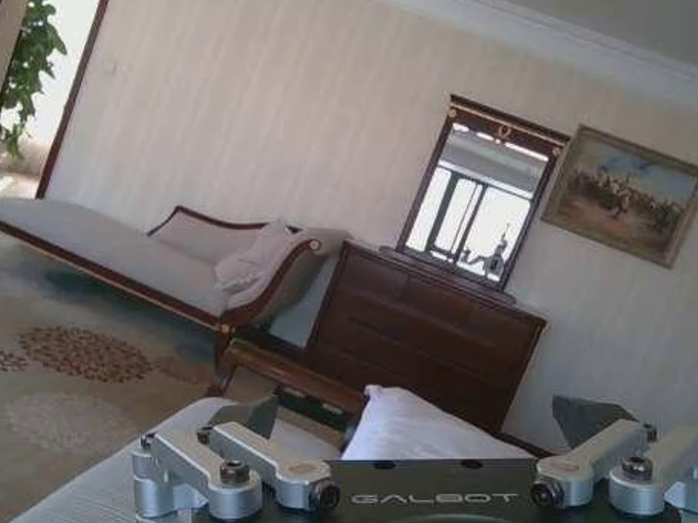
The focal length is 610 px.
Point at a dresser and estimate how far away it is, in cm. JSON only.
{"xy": [437, 337], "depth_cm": 326.0}
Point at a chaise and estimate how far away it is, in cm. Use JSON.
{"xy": [225, 276], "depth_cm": 337.2}
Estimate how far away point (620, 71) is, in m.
3.506
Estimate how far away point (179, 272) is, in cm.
324.3
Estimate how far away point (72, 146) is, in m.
3.972
